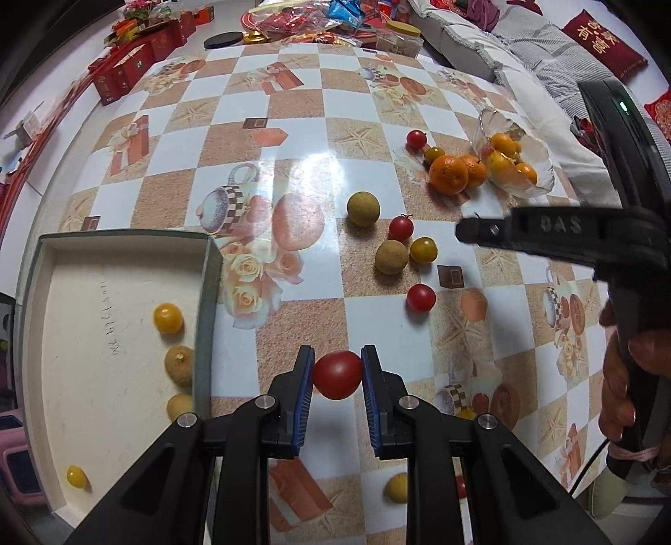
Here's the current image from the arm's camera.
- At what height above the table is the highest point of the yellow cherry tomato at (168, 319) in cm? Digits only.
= 2.3
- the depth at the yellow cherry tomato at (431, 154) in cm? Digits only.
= 22.2
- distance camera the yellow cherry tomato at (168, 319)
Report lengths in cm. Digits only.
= 14.3
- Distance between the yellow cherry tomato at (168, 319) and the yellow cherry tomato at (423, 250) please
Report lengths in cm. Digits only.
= 18.9
